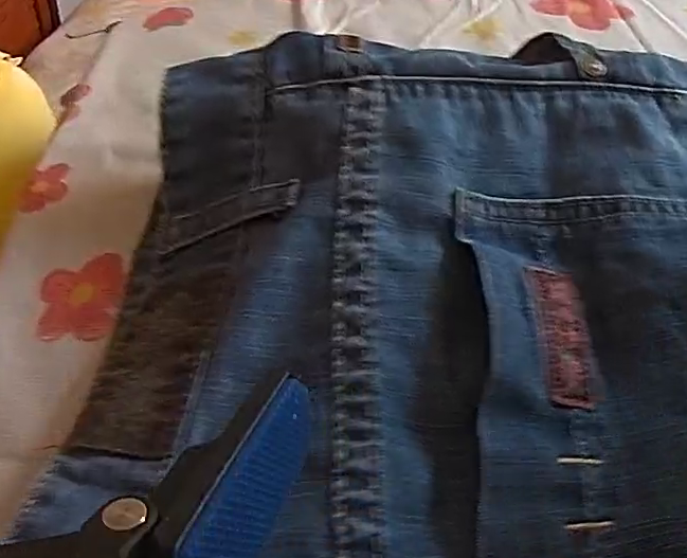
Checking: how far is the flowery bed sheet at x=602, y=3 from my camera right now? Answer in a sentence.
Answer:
I'd say 37.8 cm.
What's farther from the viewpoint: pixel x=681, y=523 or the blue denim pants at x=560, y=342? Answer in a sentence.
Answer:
The blue denim pants at x=560, y=342 are further away.
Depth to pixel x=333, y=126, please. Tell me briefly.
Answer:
Maybe 21.5 cm.
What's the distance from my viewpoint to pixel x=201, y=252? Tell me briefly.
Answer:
Roughly 21.1 cm.
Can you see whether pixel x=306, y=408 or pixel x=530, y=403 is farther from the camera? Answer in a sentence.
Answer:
Pixel x=530, y=403 lies farther out.
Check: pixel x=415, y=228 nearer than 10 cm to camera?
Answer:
no
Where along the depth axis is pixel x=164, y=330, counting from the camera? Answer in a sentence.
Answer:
Pixel x=164, y=330 sits about 19.5 cm away.
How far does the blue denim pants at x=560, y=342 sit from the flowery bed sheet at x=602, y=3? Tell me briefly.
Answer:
About 30.7 cm.
